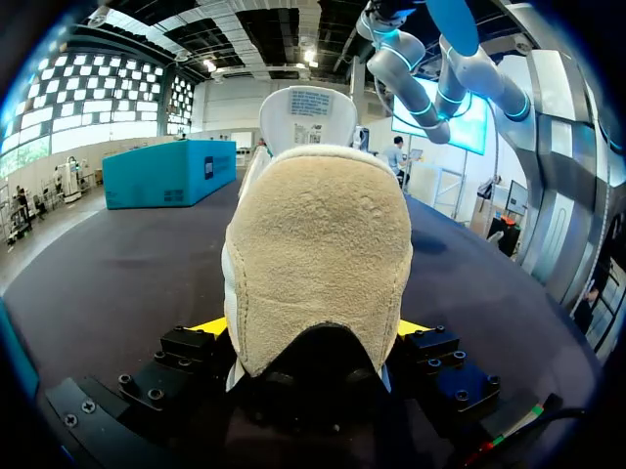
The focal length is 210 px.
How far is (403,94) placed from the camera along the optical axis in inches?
16.42

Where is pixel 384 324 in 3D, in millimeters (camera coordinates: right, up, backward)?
(24, -28, -61)

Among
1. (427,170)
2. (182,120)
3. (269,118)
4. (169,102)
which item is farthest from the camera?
(182,120)

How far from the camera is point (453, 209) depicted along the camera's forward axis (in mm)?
2834

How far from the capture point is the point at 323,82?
527.3cm

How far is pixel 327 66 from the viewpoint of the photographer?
4698 millimetres

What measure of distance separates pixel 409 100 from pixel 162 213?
0.667m

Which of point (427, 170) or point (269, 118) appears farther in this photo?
point (427, 170)

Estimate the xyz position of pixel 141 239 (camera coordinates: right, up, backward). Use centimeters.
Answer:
(-25.2, -0.1, -23.0)

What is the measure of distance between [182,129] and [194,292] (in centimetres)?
752.7

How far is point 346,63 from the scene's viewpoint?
431.8cm

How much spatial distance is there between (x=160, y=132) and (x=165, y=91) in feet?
4.577

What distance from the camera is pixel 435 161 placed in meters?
3.027

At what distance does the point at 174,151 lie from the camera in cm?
32.0

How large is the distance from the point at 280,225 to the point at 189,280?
0.165 m

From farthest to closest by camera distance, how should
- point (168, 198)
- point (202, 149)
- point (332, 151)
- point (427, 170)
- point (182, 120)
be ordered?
point (182, 120)
point (427, 170)
point (202, 149)
point (168, 198)
point (332, 151)

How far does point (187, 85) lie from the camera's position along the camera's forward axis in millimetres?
4557

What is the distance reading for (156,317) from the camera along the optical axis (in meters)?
0.123

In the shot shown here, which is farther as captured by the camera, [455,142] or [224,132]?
[224,132]

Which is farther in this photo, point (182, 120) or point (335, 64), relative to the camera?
point (182, 120)

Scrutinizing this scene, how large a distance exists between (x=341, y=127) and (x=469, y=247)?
0.328 m

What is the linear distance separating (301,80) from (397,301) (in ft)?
24.319

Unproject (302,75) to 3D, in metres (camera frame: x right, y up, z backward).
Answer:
(-0.275, 5.180, -5.040)
